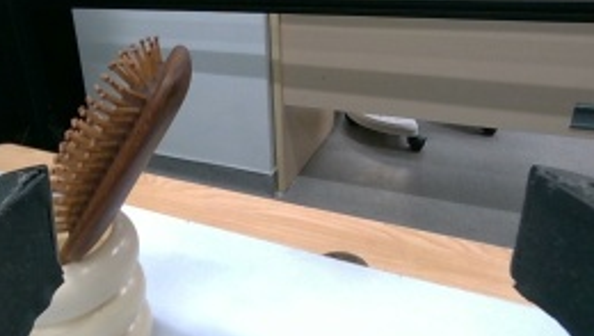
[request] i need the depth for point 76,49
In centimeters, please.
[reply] roughly 142.3 centimeters
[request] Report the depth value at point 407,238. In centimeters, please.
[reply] roughly 48.8 centimeters
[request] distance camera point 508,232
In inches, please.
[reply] roughly 60.2 inches
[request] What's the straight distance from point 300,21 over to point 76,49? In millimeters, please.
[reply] roughly 676 millimeters
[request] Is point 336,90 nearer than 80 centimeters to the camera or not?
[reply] no
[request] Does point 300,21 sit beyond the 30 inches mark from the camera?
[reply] yes
